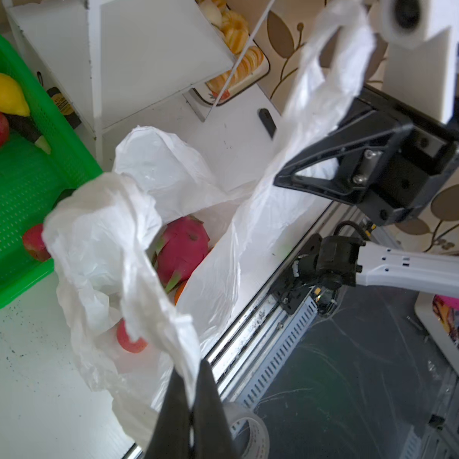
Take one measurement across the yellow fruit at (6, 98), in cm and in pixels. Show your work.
Real size ≈ 5.0 cm
Edges: (0, 111), (16, 81)
Size in pixels = √((16 - 0)² + (111 - 81)²) = 34 px
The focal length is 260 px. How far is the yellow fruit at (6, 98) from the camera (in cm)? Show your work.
Depth = focal length × real size / size in pixels = 260 × 5.0 / 34 = 38.2 cm
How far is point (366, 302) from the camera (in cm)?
63.4
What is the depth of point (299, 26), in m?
0.611
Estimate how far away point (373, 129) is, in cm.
17.0
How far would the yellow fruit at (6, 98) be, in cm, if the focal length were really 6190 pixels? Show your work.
Depth = focal length × real size / size in pixels = 6190 × 5.0 / 34 = 910.3 cm
